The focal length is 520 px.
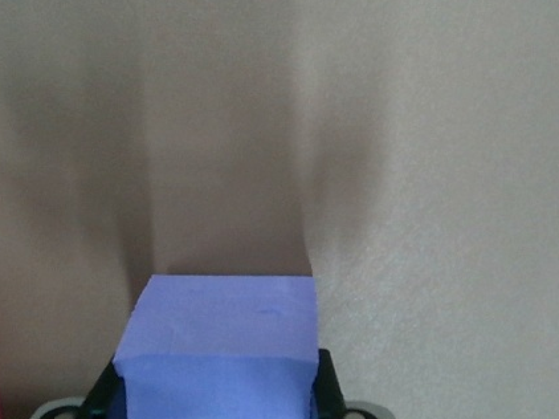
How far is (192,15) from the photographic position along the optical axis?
0.544 ft

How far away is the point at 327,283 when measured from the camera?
0.189m

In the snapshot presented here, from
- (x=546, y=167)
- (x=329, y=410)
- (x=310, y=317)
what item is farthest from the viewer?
(x=546, y=167)

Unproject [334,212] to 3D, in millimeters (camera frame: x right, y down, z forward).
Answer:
(19, 1, 182)

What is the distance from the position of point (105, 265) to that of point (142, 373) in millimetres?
66

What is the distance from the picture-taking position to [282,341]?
0.142m

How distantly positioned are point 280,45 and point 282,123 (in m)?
0.026

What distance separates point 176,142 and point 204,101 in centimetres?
1.7

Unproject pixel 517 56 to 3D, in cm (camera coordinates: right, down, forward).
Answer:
(7.6, -4.9, 16.7)

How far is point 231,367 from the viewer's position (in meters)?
0.135

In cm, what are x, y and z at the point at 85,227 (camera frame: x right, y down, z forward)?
(-7.2, 0.7, 18.6)

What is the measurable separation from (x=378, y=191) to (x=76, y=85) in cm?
11.1

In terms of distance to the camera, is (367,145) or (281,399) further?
(367,145)

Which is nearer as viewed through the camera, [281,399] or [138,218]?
[281,399]

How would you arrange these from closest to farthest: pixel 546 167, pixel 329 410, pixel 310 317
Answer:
pixel 329 410 → pixel 310 317 → pixel 546 167

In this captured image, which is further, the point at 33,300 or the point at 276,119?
the point at 33,300

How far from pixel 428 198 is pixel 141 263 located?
106mm

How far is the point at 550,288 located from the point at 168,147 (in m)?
0.144

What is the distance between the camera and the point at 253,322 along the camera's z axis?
15.1cm

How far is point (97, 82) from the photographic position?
0.565 ft

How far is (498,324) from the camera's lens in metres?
0.191

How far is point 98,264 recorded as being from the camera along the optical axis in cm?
19.0

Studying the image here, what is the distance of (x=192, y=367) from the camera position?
13.4cm
